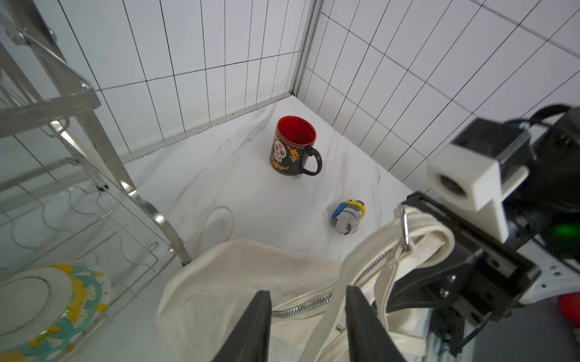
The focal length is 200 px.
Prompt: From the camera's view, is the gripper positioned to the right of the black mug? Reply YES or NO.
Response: YES

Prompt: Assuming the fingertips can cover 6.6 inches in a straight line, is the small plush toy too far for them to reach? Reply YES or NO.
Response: YES

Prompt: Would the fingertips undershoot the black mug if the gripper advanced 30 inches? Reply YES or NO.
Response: NO

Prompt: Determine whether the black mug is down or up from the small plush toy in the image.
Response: up

